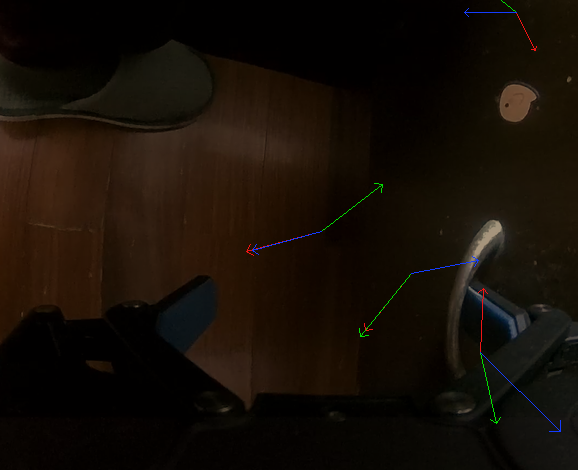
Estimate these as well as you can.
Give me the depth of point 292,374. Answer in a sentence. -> The camera's distance to point 292,374 comes out to 54.0 centimeters.
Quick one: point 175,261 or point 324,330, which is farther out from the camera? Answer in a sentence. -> Of point 324,330 and point 175,261, the more distant from the viewpoint is point 324,330.
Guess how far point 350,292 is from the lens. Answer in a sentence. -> From the lens, point 350,292 is about 58.1 centimeters away.
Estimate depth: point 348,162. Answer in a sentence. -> Point 348,162 is at a depth of 57.9 centimeters.
